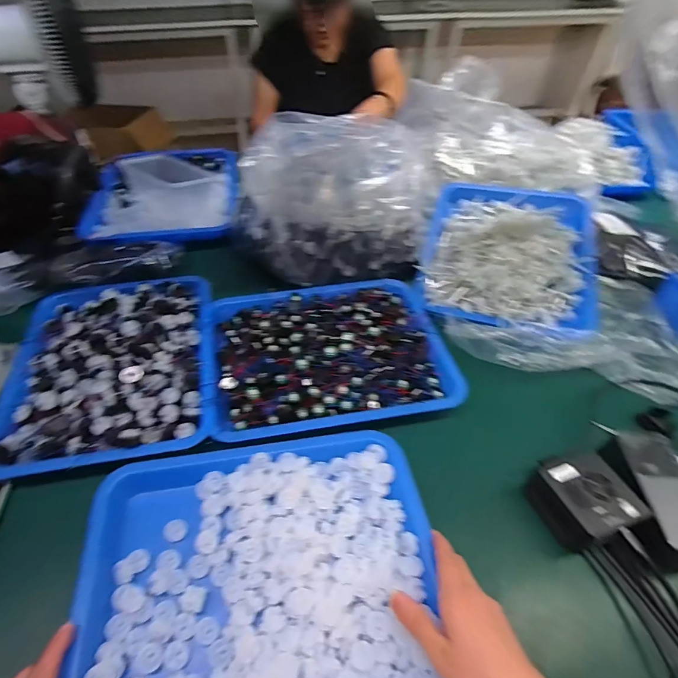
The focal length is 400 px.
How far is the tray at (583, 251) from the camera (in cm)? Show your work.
Opposite edges: (421, 261), (596, 261)
Physical size ~ 27.6 cm
Size in the image = 596 - 421 = 175 px
Distance = focal length * physical size / size in the image = 400 * 27.6 / 175 = 63.1 cm
